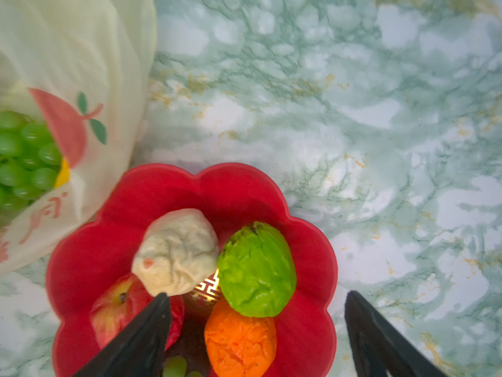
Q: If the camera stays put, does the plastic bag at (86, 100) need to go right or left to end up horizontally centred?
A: right
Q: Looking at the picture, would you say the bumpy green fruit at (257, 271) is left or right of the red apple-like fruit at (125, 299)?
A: right
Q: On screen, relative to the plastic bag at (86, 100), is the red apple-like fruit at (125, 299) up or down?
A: down
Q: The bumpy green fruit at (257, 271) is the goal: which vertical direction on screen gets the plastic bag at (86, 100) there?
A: down
